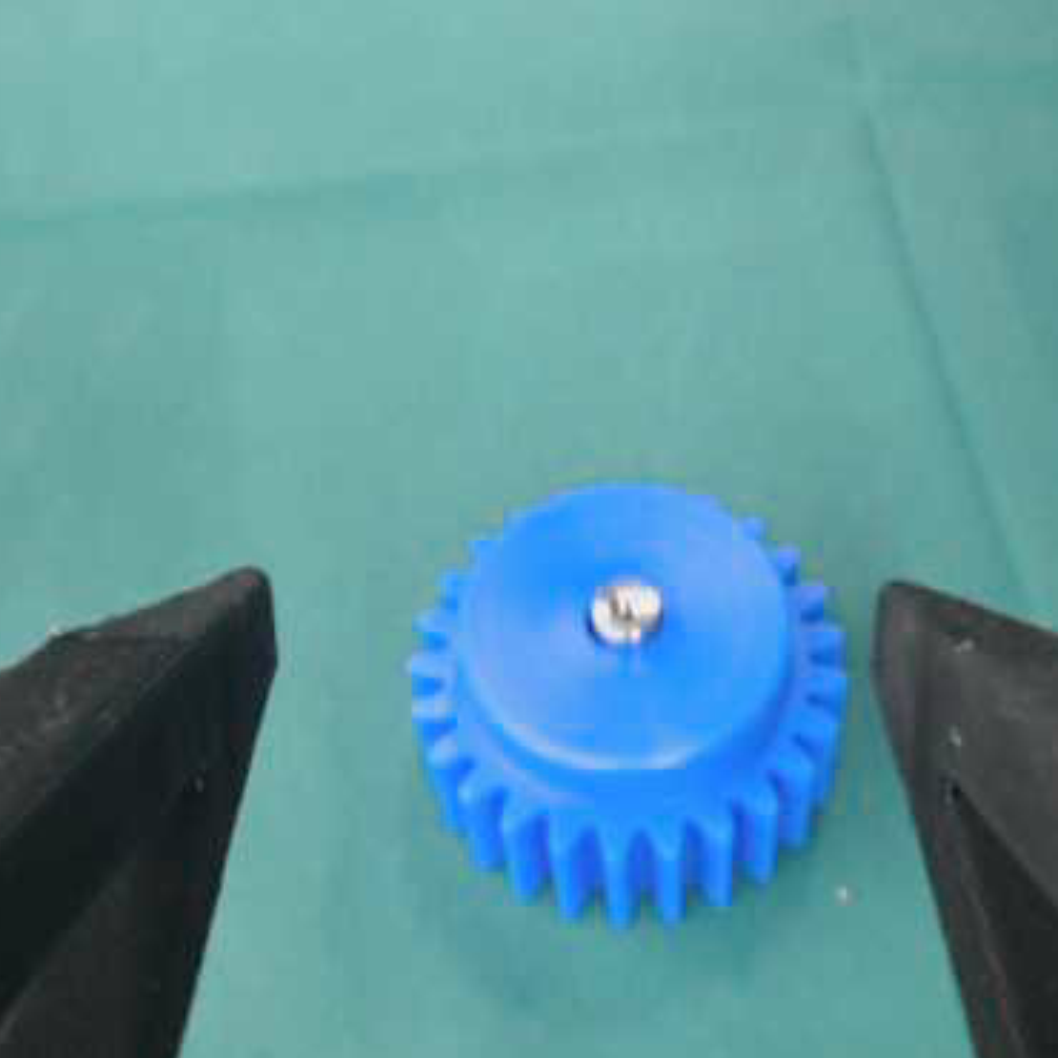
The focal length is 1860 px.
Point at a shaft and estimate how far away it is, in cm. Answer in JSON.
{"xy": [627, 610], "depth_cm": 32.1}
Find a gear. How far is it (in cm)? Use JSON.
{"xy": [627, 693], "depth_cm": 31.5}
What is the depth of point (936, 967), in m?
0.333
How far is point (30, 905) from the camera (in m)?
0.104
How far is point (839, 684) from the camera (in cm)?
33.2
